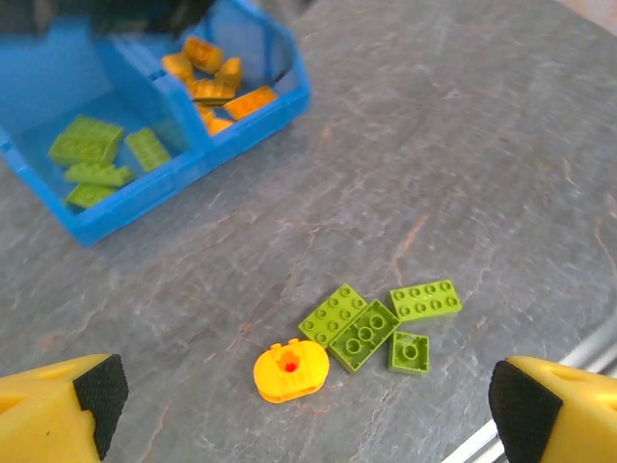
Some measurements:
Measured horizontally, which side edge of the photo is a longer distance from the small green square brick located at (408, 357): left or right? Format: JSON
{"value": "left"}
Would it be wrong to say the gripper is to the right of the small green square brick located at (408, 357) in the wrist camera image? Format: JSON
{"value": "yes"}
